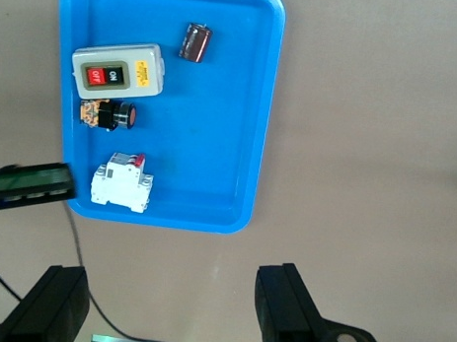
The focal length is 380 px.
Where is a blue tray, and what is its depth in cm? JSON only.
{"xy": [198, 132], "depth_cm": 52.3}
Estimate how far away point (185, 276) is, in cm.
61.6
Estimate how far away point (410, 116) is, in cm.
49.9
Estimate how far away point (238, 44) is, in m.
0.476
